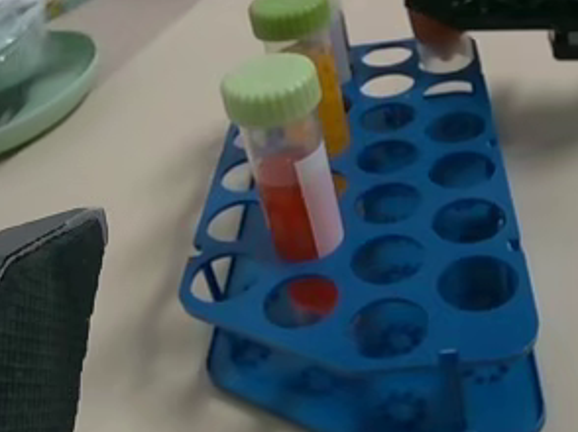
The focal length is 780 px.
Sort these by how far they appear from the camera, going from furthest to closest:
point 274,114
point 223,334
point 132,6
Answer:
point 132,6, point 223,334, point 274,114

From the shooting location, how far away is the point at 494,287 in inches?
10.95

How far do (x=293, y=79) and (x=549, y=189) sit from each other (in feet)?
0.55

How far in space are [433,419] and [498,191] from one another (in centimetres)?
9.3

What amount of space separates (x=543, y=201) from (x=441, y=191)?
77mm

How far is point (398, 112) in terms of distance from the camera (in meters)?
0.38

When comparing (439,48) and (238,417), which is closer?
(238,417)

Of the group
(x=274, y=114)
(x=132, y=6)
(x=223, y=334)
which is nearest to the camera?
(x=274, y=114)

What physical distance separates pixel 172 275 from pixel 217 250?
0.07 m

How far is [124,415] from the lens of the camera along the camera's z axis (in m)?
0.32

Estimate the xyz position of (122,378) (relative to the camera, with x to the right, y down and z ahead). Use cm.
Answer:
(-7.0, 6.8, 33.4)

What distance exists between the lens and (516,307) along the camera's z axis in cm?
25.7

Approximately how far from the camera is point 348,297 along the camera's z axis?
0.912 ft

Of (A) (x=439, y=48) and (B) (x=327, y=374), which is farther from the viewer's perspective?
(A) (x=439, y=48)

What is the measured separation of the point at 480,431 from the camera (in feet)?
0.88

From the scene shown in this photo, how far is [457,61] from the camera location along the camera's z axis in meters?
0.39

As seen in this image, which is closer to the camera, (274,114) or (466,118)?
(274,114)

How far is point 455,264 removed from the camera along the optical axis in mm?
279

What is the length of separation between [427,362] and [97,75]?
44.8cm

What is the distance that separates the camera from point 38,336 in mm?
80

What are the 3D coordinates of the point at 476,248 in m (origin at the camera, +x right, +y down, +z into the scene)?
(0.068, 0.012, 0.282)

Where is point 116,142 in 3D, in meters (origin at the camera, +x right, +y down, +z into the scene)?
(-0.114, -0.049, 0.518)

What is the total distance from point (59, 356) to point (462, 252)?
214 millimetres
